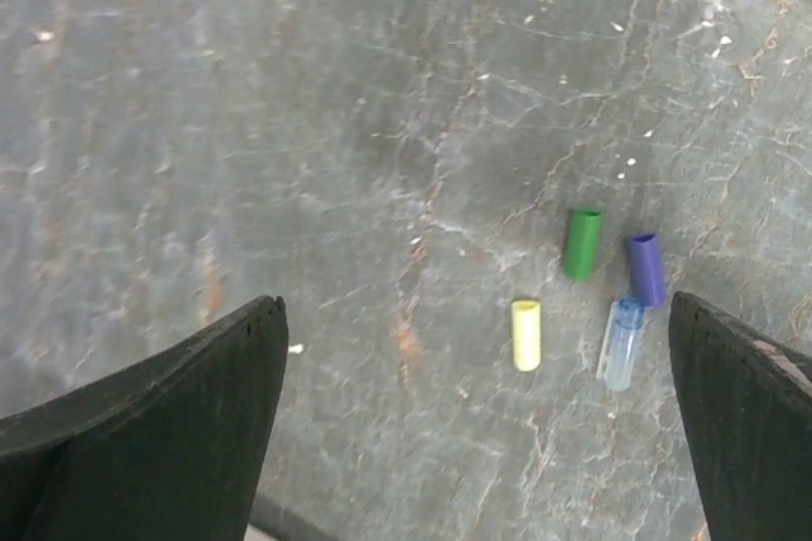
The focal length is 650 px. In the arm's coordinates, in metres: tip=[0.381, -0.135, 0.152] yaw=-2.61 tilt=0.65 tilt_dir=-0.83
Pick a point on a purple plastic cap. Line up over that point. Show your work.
Purple plastic cap: pixel (645, 245)
Going straight down, the gripper lands at: (530, 189)
Gap right in the picture ~ 0.050 m
Gap up in the picture ~ -0.021 m
Picture right, in the arm's axes = (cos(yaw), sin(yaw)) = (cos(-2.61), sin(-2.61)) = (-0.862, -0.507)
Picture up, in the arm's axes = (-sin(yaw), cos(yaw)) = (0.507, -0.862)
Move = gap right * picture right + gap up * picture up = 0.050 * (-0.862, -0.507) + (-0.021) * (0.507, -0.862) = (-0.054, -0.007) m
Target = tip + move = (0.381, -0.135) + (-0.054, -0.007) = (0.327, -0.142) m
Length of the move = sqrt((-0.054)**2 + (-0.007)**2) = 0.054 m
Already lined up (within 0.02 m)? 0.054 >= 0.02, so no
